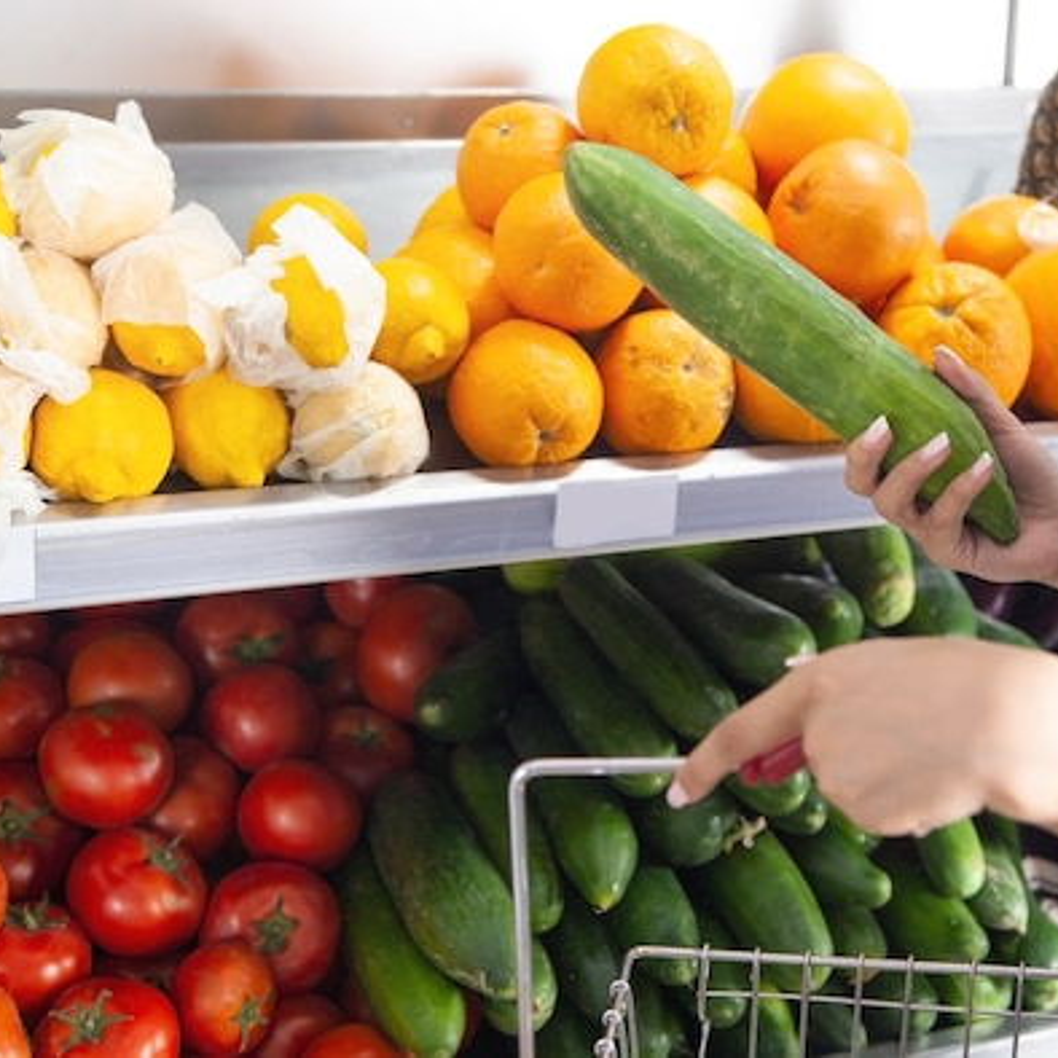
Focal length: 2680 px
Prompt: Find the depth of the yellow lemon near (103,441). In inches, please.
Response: roughly 47.9 in

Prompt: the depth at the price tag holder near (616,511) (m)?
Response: roughly 1.313 m

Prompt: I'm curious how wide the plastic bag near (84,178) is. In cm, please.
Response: roughly 8.4 cm

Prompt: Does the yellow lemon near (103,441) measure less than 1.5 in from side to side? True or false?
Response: false

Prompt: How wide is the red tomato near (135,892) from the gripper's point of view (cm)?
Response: roughly 7.2 cm

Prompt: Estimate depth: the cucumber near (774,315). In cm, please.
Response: roughly 123.0 cm

